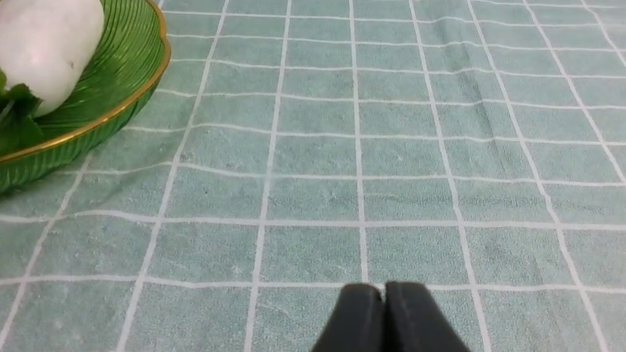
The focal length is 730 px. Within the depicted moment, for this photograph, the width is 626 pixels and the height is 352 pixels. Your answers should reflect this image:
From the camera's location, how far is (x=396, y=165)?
1.309 ft

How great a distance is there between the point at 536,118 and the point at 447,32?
0.126 m

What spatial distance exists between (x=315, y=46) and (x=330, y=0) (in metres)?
0.084

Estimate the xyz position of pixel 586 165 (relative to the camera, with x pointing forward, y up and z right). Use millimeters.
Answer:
(401, 6, 153)

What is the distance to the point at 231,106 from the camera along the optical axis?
44.8 centimetres

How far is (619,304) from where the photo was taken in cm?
31.6

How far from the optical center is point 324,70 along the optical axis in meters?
0.487

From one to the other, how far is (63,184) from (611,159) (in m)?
0.298

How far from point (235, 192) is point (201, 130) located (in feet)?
0.208

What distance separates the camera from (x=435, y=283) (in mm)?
326

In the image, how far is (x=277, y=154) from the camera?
408mm

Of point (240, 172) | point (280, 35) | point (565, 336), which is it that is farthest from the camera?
point (280, 35)

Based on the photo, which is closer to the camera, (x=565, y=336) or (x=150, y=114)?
(x=565, y=336)

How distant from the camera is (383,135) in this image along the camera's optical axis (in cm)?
42.4

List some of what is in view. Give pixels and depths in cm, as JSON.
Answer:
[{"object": "green plate", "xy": [128, 40], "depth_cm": 45.8}]

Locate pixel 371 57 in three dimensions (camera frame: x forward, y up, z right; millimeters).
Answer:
(503, 83, 41)

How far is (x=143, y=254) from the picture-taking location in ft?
1.116
